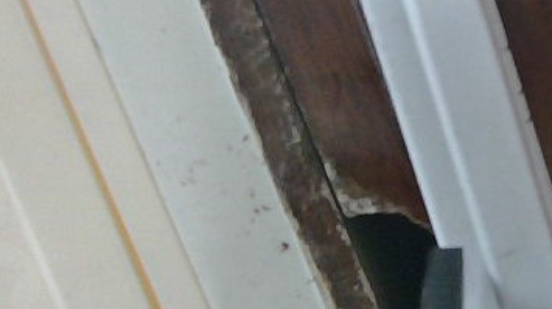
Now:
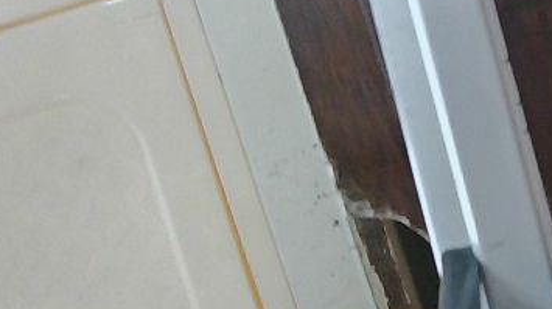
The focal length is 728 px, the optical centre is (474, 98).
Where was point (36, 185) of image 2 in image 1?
out of view
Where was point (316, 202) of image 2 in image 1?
[252, 220]
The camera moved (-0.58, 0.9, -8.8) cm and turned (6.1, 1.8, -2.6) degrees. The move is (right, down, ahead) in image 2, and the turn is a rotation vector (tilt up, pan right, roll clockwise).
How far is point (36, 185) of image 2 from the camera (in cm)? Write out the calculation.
Same point in image 1: out of view, so can't triangulate
Estimated depth: about 25.6 cm
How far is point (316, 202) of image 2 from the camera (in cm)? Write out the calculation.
Same point in image 1: (252, 220)
Lens distortion: small
Without the rotation = (252, 220) rotated by (-6.1, -1.8, 2.6) degrees = (214, 292)
Shift in x = 214 - 316 = -102 px
Pixels from centre = 214 - 474 = -260 px
Depth = (focal length * move right - pixels from centre * move ahead) / shift = (728 * (-0.58) - (-260) * (-8.8)) / (-102) = (-422.24 - 2288) / (-102) = -2710.24 / (-102) = 26.6 cm
